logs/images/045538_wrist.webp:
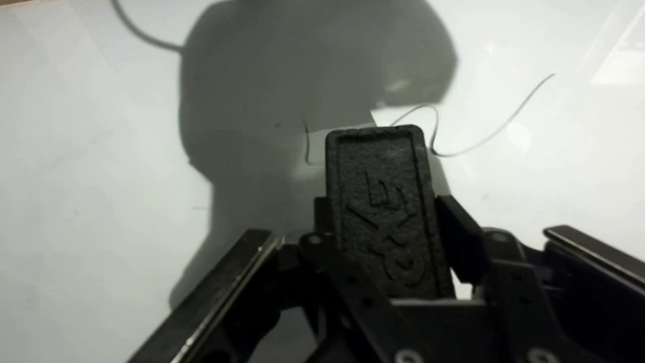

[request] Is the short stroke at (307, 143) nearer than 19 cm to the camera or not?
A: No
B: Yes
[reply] A
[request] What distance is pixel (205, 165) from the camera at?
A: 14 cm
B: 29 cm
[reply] B
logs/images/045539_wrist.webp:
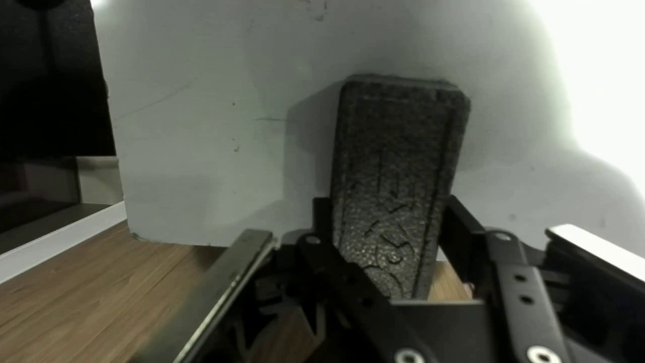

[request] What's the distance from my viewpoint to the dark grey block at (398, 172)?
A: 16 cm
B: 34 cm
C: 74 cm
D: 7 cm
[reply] A
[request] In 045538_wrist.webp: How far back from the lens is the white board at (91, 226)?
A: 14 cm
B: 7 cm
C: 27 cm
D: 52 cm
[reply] C
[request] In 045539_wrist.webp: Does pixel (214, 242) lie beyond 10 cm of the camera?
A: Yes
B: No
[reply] A
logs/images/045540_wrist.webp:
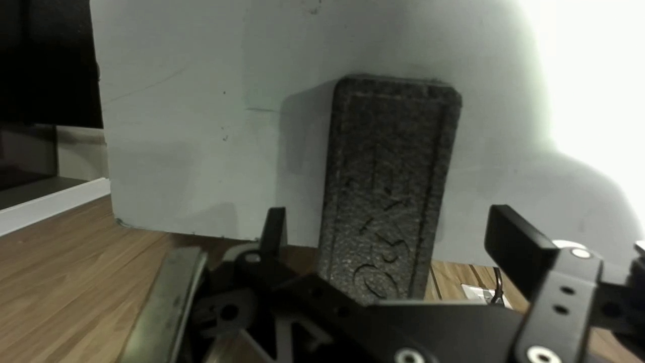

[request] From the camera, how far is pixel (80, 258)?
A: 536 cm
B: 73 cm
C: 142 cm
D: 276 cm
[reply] B
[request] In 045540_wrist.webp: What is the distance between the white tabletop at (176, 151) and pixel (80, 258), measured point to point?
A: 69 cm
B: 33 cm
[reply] A
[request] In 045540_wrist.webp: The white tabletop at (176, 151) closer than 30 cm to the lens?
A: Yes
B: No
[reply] A
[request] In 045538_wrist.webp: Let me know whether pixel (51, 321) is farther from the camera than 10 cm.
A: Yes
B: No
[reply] A
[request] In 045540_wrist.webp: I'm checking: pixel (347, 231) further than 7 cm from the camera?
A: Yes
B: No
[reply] A
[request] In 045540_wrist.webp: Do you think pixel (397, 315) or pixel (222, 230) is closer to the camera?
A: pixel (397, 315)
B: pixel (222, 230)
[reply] A
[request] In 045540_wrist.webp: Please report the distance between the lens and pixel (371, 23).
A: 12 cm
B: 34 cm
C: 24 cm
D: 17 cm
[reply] D
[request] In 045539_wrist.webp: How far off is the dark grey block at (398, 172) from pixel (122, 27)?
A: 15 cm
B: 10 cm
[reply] A
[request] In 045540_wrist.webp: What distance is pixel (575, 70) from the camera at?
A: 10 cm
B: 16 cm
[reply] B
